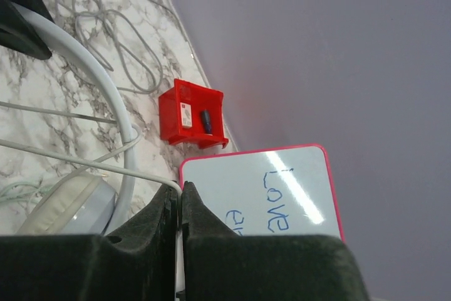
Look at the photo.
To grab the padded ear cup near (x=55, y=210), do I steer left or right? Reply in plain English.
Compared with the jaws, the padded ear cup near (x=55, y=210) is off to the left.
